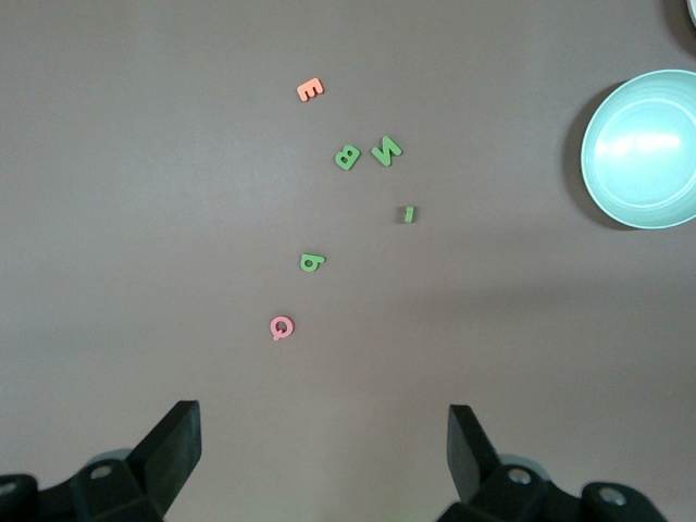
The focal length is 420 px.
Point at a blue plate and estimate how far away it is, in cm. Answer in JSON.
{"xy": [638, 144], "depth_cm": 55.2}
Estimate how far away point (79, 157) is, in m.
0.601
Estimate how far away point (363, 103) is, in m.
0.568
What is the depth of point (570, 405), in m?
0.618
